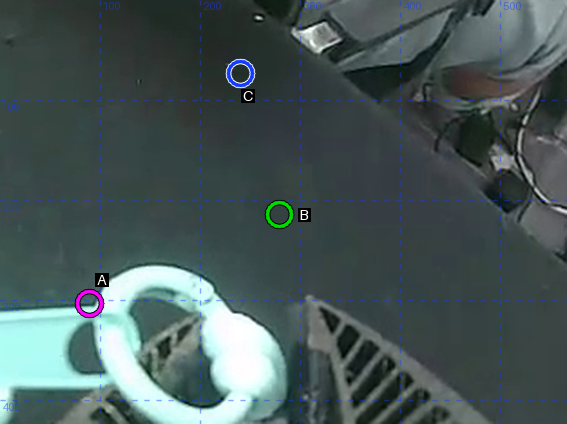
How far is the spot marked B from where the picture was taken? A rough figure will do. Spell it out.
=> three hundred seven millimetres
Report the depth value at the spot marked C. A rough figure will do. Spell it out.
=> three hundred thirty-three millimetres
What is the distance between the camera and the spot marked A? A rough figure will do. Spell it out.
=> two hundred sixty-three millimetres
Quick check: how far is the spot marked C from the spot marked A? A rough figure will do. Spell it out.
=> one hundred eighteen millimetres
